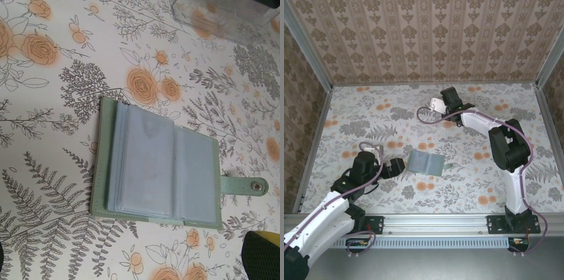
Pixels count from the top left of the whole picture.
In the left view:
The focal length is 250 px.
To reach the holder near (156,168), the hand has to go right.
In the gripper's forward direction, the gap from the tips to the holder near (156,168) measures 129 millimeters.
